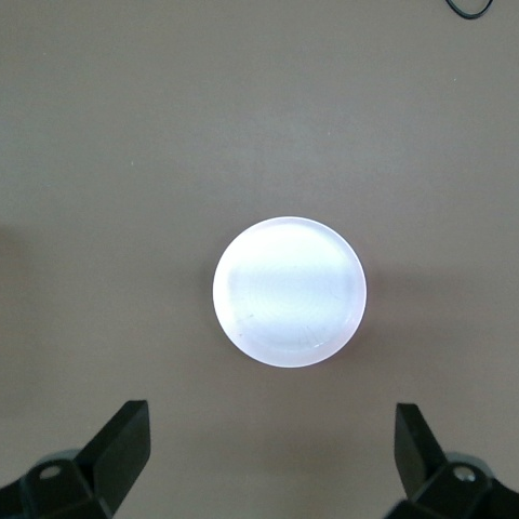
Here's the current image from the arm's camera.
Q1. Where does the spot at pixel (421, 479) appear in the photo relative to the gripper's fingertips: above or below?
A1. below

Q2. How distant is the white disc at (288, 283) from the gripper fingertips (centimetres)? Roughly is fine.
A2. 36 centimetres

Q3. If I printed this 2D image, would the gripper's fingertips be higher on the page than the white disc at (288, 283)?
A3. no

